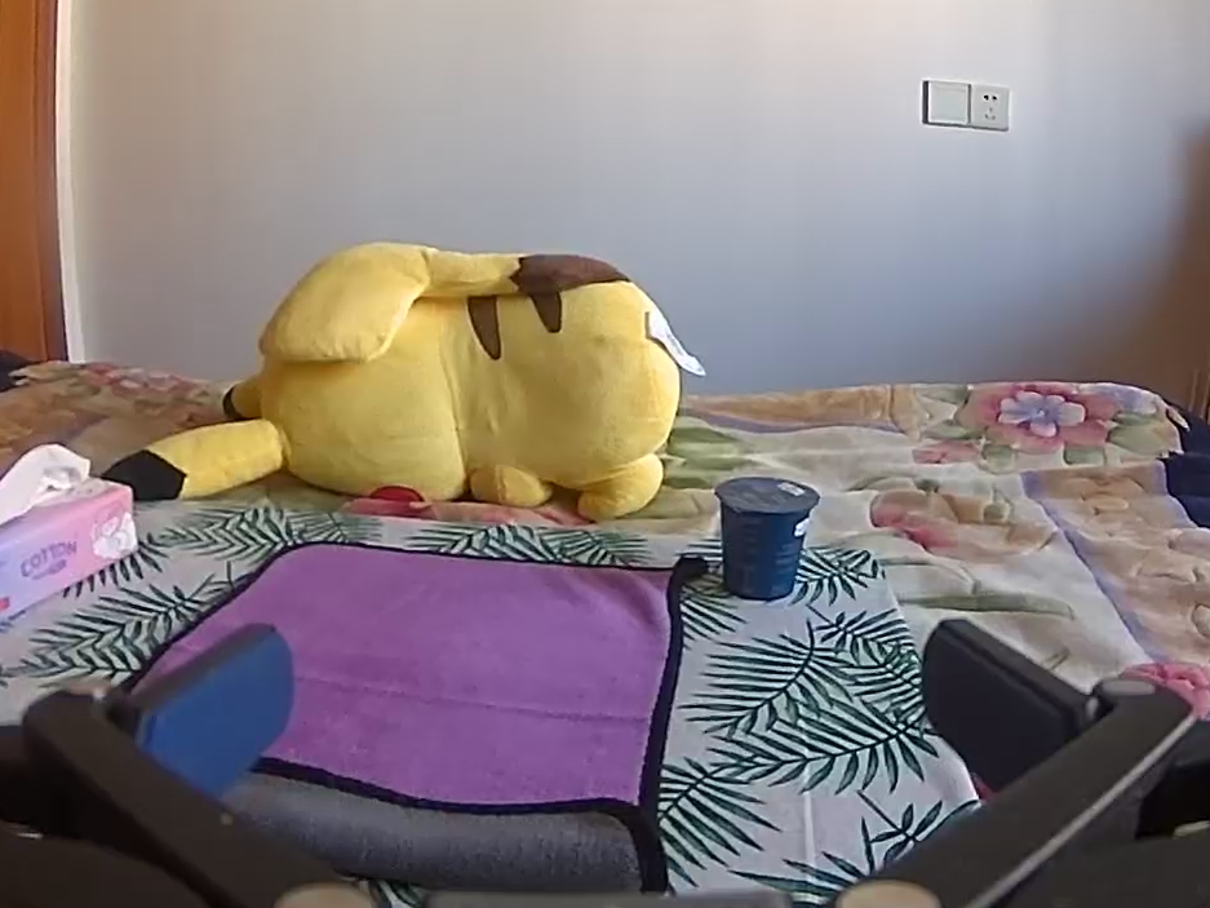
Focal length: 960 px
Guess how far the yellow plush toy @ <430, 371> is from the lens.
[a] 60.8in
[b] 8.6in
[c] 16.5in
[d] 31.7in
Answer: d
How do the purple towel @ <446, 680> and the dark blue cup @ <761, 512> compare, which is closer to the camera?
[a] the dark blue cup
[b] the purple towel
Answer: b
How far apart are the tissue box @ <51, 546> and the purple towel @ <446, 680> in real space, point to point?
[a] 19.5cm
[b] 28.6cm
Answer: b
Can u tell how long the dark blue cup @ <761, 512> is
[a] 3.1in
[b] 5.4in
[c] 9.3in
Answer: a
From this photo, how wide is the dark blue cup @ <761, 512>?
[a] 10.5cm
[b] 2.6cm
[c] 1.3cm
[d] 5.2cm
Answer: d
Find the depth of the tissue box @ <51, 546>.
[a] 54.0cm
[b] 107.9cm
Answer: a
